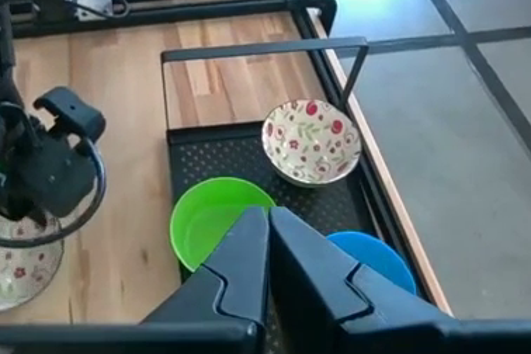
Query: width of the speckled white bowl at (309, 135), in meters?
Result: It measures about 0.115 m.
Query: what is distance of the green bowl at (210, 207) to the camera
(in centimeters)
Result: Somewhere near 53.3 cm.
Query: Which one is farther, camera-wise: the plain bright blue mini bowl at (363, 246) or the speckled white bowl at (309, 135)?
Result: That would be the speckled white bowl.
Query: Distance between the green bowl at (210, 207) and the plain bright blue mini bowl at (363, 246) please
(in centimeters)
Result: I'd say 17.5 cm.
